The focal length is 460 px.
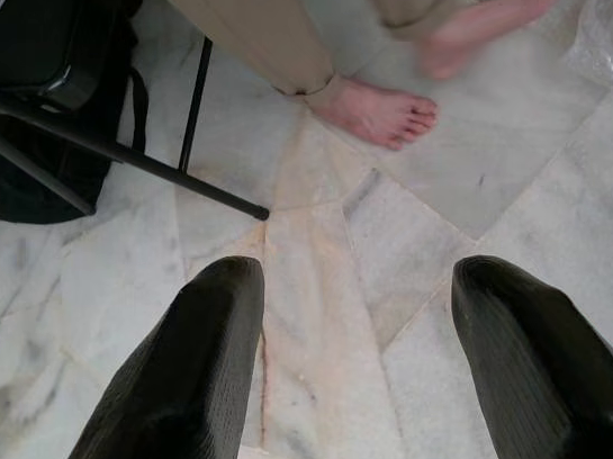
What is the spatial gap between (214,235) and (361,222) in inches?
11.30

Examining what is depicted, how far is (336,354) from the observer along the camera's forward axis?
2.230 feet

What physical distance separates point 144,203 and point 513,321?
92.4cm

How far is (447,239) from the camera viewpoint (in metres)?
0.657

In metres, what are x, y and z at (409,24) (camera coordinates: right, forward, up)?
(0.131, 0.572, 0.259)

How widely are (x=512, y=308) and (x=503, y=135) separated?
0.667 meters

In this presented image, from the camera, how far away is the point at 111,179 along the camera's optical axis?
3.216 ft

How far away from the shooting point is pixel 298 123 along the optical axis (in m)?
0.825

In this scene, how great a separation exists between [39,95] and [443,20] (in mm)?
480

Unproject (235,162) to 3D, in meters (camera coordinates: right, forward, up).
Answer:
(-0.131, 0.859, 0.124)

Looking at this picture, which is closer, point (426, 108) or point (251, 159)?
point (426, 108)

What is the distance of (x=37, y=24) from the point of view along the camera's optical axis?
51.3 cm

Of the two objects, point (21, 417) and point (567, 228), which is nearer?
point (567, 228)

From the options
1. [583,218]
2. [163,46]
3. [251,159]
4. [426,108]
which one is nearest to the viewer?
[583,218]

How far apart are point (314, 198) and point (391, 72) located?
254 millimetres

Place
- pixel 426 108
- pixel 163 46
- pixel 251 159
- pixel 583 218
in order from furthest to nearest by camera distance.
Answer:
pixel 163 46
pixel 251 159
pixel 426 108
pixel 583 218

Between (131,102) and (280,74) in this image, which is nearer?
(280,74)

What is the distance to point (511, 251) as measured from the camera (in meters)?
0.619

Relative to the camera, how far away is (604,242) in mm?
578

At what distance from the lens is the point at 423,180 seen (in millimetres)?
695

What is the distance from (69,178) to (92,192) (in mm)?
66

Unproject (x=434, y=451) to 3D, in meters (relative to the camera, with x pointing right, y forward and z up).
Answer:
(0.171, 0.589, -0.295)

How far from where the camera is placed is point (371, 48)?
2.658 feet
